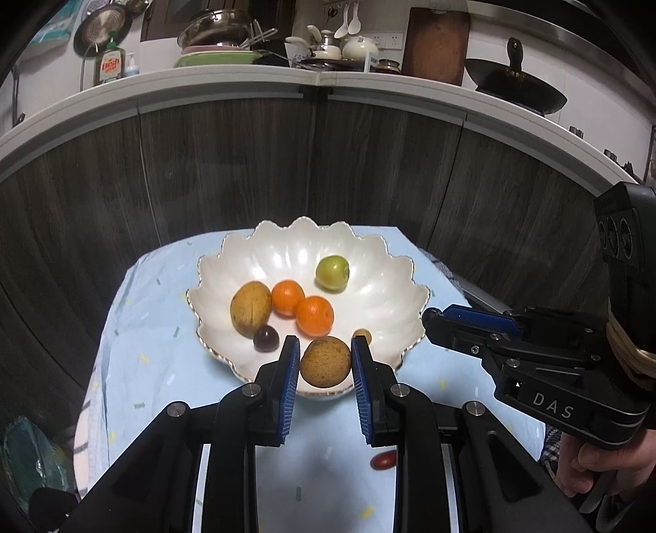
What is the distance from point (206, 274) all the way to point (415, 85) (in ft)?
1.617

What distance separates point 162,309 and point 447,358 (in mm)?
396

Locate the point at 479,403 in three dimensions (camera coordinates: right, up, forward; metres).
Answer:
(0.052, -0.042, 0.065)

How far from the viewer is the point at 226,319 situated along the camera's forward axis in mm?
288

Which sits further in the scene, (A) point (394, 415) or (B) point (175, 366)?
(B) point (175, 366)

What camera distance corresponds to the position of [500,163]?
0.341 metres

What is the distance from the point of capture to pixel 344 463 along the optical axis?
190 millimetres

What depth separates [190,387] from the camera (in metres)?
0.229

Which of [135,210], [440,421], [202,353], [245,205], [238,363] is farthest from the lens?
[245,205]

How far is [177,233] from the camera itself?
47.5 cm

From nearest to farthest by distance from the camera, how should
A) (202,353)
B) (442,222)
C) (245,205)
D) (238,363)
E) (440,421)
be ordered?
(440,421)
(238,363)
(202,353)
(442,222)
(245,205)

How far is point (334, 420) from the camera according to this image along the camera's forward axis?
0.742 ft

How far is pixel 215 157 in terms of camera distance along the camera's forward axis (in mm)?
451

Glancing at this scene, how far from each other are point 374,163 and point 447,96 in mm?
242

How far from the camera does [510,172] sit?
33.6 centimetres

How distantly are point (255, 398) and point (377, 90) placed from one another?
1.897ft

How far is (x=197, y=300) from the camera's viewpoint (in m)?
0.252

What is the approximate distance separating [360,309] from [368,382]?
25.9 centimetres

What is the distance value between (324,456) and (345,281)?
0.226 m

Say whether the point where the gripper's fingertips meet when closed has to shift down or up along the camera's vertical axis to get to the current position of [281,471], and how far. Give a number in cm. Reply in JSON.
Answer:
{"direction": "down", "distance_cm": 14.3}

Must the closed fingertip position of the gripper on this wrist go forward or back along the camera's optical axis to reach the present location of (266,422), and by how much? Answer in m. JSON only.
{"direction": "back", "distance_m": 0.062}

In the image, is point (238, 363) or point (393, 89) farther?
point (393, 89)

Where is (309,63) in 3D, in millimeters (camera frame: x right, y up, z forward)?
(-70, 970, 825)

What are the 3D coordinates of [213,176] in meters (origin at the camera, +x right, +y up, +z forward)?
(-0.241, 0.221, 0.472)

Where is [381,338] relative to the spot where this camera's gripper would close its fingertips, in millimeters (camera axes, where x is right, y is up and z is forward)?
(69, -38, 167)

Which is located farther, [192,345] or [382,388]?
[192,345]

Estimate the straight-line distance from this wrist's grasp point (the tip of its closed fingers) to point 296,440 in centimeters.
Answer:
14.6
